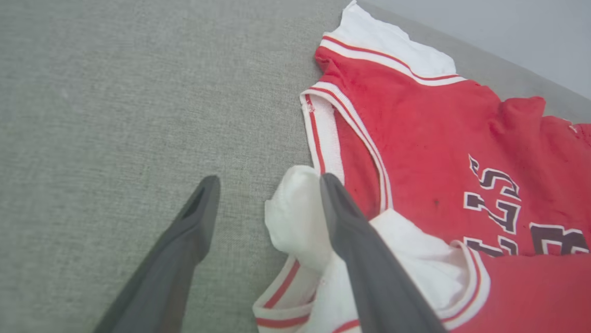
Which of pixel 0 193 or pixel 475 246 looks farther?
pixel 475 246

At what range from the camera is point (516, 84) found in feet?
1.145

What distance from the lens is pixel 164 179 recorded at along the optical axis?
0.466 ft

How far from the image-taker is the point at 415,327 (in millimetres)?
56

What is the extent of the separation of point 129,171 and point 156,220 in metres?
0.033

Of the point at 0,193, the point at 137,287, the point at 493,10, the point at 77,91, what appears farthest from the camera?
the point at 493,10

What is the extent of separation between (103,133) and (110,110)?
0.65 inches

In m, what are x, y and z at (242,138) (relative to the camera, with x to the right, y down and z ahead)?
(-0.036, -0.019, 0.169)

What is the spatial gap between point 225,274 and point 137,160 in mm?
82

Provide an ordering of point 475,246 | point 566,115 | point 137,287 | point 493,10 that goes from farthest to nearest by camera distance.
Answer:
point 493,10
point 566,115
point 475,246
point 137,287

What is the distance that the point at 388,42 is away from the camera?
0.880 feet

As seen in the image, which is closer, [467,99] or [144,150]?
[144,150]

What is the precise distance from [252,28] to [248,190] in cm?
15.5

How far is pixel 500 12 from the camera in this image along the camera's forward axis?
0.507 meters

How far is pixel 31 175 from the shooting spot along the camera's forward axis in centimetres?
12.2

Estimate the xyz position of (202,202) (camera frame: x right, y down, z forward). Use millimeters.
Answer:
(-32, 12, 86)

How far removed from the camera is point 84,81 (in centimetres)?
15.3

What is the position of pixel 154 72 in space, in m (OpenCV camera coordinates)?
(-0.098, -0.066, 0.171)

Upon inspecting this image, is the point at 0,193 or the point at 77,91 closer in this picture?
the point at 0,193

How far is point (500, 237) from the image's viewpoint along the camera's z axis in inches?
8.02

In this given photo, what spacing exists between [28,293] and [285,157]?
14.8 cm

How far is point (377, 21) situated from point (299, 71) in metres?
0.155

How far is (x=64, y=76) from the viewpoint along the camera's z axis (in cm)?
15.1
